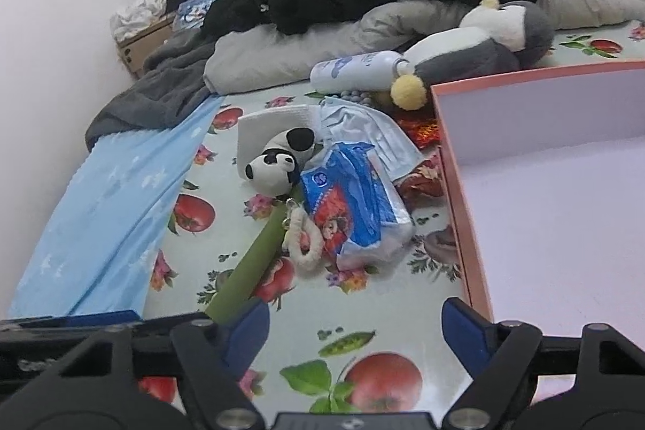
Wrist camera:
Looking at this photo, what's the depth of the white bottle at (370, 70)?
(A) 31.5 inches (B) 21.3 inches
(B)
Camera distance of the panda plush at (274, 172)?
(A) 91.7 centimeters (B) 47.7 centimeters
(B)
